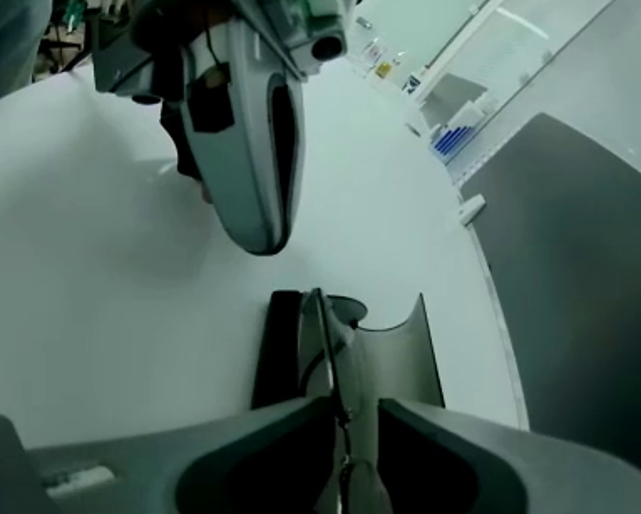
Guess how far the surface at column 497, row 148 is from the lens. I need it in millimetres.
445 millimetres

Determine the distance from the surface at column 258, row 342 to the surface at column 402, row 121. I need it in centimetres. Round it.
79 centimetres

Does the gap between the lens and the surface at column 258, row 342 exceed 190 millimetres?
no

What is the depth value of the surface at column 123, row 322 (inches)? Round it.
4 inches

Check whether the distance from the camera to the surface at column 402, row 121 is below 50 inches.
yes

